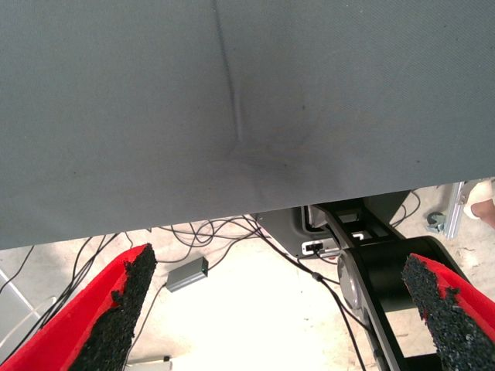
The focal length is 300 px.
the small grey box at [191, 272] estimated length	8.5 inches
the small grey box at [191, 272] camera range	55.7 inches
